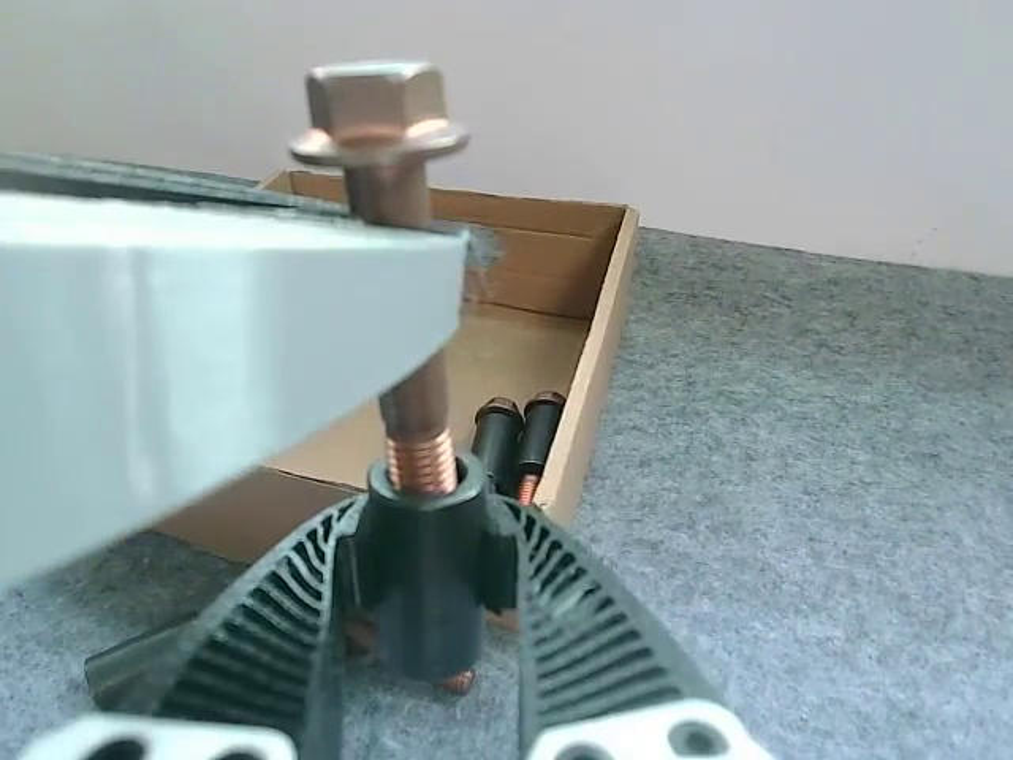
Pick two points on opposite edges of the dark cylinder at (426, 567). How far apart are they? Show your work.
Physical size ~ 1.8 cm
Opposite edges: (369, 565), (480, 569)
Apparent size = sqrt((480 - 369)**2 + (569 - 565)**2) = 111 px
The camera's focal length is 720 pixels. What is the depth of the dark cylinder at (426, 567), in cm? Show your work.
Distance from the camera = focal length * physical size / apparent size = 720 * 1.8 / 111 = 11.7 cm
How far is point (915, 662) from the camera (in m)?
0.228
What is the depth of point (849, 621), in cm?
24.0
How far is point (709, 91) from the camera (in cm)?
38.1
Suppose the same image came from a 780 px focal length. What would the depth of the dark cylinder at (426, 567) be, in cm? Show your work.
Distance from the camera = focal length * physical size / apparent size = 780 * 1.8 / 111 = 12.6 cm
